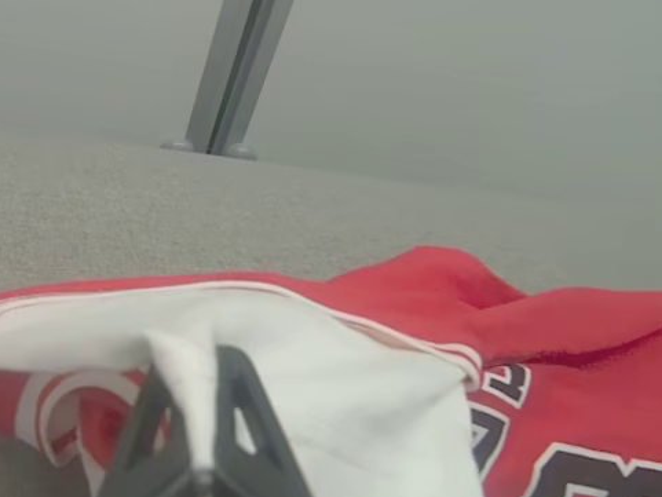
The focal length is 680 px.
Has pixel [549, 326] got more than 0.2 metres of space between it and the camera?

Yes.

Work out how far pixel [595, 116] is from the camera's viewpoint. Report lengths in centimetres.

Approx. 86.1 centimetres.

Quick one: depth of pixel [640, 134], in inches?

Approx. 35.7 inches.

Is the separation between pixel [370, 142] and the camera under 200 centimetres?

Yes.

